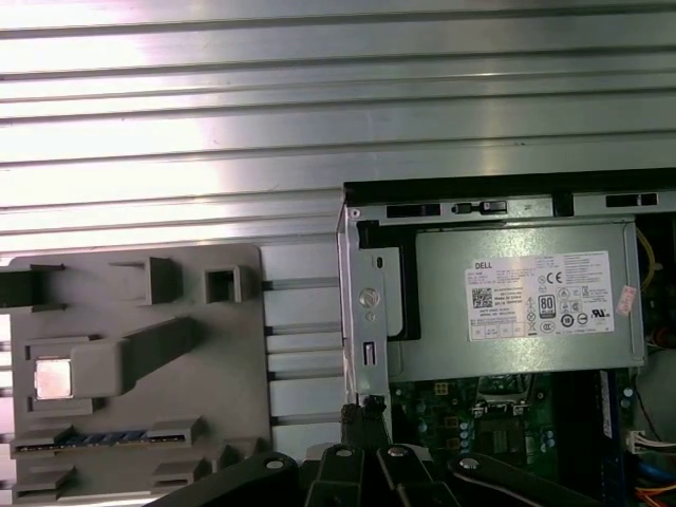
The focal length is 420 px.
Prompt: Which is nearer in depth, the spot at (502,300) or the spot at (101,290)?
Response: The spot at (502,300).

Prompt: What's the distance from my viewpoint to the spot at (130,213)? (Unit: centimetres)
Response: 37.5 cm.

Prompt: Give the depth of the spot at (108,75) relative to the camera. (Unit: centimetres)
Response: 37.8 cm.

